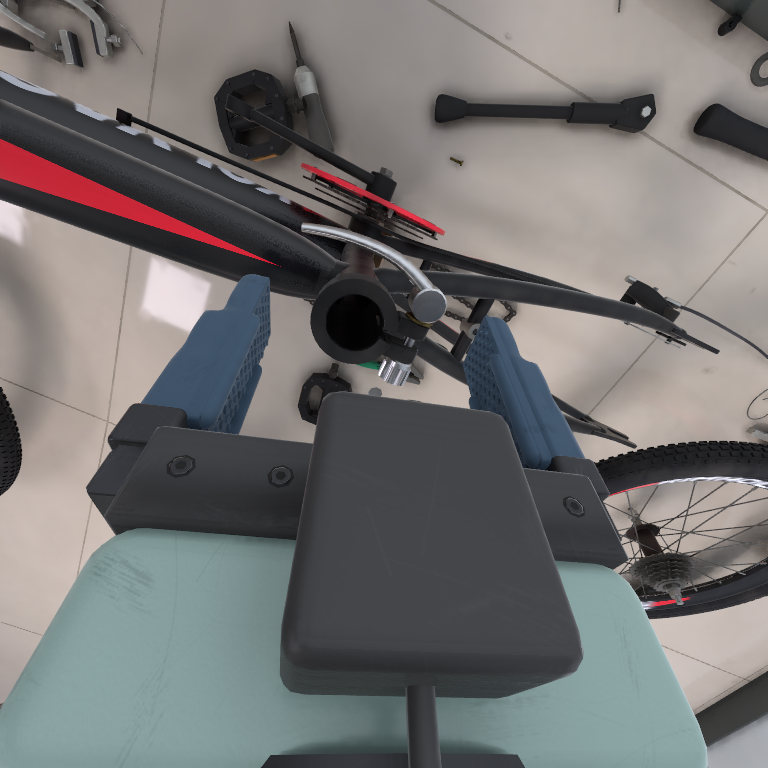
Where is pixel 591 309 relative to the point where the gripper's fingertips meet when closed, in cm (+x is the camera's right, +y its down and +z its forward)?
(18.8, -4.0, 16.2)

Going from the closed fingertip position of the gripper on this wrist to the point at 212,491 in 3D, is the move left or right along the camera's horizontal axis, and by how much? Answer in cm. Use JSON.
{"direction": "left", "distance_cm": 2.6}

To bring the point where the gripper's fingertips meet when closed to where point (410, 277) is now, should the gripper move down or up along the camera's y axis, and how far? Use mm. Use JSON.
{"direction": "up", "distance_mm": 23}

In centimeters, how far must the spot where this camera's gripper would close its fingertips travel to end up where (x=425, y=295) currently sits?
3.0

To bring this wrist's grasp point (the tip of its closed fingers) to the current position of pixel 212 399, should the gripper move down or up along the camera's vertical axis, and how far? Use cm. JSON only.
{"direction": "down", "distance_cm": 3.0}

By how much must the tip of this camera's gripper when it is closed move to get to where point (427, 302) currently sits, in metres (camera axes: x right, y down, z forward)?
(0.024, -0.013, 0.013)

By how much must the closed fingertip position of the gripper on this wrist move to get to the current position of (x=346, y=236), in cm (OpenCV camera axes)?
(-1.2, -3.8, -0.2)

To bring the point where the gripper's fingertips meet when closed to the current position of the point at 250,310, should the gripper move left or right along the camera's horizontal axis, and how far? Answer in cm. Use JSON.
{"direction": "left", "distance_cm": 4.2}

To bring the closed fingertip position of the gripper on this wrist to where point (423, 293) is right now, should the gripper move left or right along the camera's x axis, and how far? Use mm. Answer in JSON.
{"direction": "right", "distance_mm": 22}

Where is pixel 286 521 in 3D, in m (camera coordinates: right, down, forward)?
(-0.017, 0.024, 0.062)

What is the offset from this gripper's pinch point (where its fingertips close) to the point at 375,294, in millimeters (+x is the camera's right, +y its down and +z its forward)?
(0, -16, 9)

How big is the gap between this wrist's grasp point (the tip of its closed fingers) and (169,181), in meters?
0.137

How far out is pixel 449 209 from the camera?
0.514 meters

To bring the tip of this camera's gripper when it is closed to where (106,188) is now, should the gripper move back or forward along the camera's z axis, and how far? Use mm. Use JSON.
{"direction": "forward", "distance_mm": 23}

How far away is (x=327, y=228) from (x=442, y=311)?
0.064m

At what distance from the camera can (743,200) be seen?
48.9 centimetres

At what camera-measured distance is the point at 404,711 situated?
4.6 centimetres

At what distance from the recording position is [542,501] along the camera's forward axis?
7.5 centimetres
